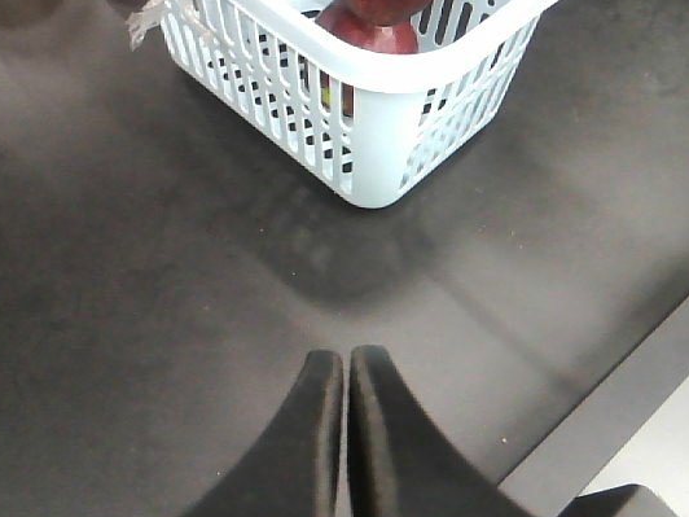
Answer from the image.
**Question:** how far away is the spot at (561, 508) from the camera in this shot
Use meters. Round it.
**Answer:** Maybe 0.32 m.

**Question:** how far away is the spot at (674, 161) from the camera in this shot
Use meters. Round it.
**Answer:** Maybe 0.46 m.

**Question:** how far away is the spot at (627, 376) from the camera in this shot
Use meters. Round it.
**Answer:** Maybe 0.37 m.

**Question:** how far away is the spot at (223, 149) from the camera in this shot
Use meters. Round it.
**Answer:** Maybe 0.45 m.

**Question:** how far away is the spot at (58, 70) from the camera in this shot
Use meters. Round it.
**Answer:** Maybe 0.49 m.

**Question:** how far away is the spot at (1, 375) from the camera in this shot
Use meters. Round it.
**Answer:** Maybe 0.36 m.

